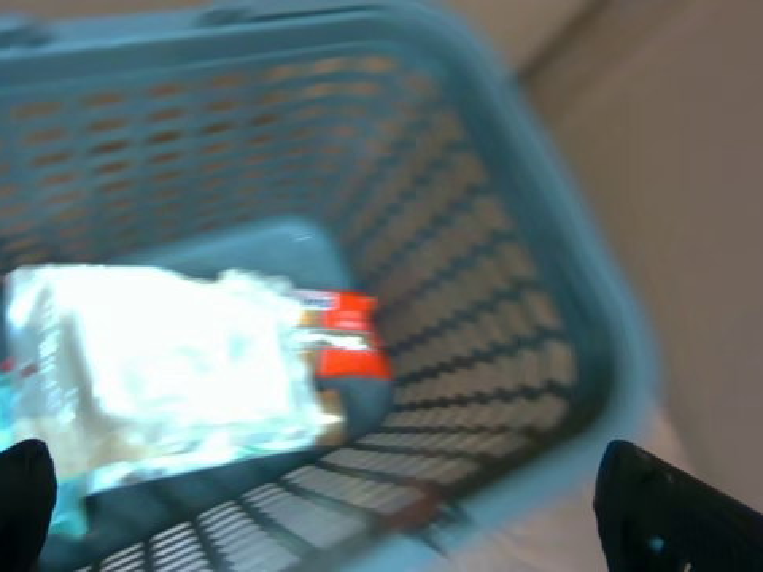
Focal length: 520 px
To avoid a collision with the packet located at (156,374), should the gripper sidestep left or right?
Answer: right
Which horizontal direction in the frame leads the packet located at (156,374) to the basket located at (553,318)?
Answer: right
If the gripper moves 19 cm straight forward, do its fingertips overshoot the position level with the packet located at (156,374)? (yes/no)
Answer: no
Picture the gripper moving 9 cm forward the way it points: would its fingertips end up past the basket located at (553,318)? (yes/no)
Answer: no
